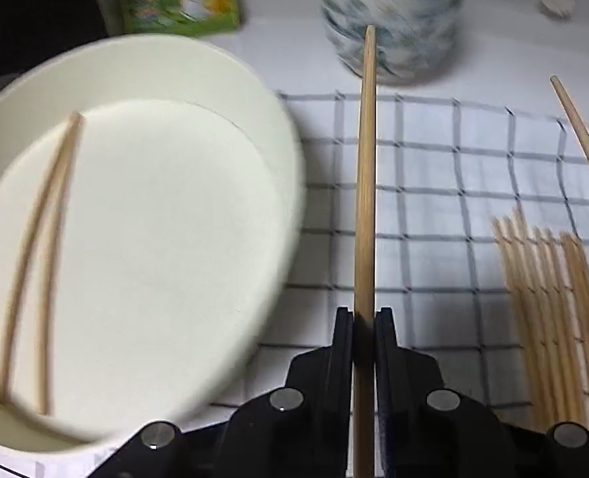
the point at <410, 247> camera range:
11 in.
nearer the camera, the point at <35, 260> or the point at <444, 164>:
The point at <35, 260>.
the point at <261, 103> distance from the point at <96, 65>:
6 in.
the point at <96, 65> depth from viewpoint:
11 in.
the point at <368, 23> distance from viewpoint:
11 in.
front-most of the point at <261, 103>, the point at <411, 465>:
The point at <411, 465>.
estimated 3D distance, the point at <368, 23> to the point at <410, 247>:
7 in.
